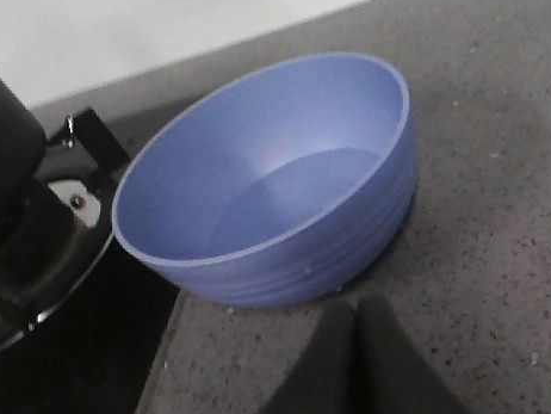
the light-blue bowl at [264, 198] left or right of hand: left
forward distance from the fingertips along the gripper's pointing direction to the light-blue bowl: 8.4 in
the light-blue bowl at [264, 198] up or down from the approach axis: down
